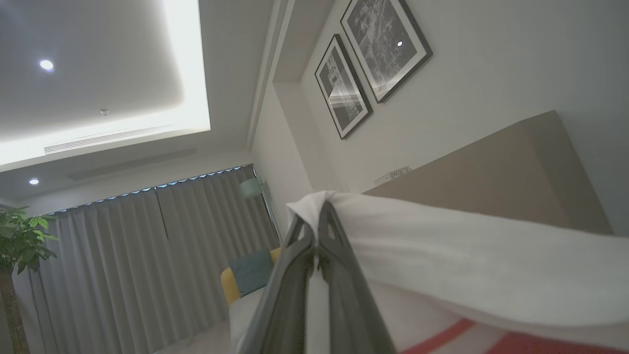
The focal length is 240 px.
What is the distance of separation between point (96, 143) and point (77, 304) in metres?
1.969

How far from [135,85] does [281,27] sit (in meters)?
1.491

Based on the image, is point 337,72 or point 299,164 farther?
point 299,164

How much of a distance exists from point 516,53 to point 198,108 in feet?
9.490

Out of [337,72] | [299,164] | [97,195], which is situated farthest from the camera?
[97,195]

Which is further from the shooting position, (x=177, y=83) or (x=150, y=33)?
(x=177, y=83)

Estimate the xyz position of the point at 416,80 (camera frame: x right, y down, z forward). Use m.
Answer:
(0.529, -0.557, 1.236)

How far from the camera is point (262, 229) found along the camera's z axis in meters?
3.756

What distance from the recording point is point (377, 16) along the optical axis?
1.303m

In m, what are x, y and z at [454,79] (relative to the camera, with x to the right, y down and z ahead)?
(0.631, -0.487, 1.063)

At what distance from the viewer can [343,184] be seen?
2148 mm

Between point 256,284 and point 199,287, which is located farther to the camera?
point 199,287

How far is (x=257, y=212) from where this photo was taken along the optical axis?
149.47 inches

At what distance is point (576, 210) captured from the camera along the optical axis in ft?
2.136

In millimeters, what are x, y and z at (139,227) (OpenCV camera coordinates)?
(-2383, 544, 3218)

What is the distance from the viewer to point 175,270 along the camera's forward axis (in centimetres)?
322.5

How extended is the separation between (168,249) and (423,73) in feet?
11.740

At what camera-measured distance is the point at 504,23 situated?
84.1 centimetres

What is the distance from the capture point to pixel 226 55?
2048mm

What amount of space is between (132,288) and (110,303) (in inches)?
11.01

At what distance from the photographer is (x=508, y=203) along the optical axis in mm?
748

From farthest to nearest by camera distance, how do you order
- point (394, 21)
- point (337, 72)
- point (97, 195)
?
point (97, 195) > point (337, 72) > point (394, 21)

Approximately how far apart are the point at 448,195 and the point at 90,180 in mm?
4180
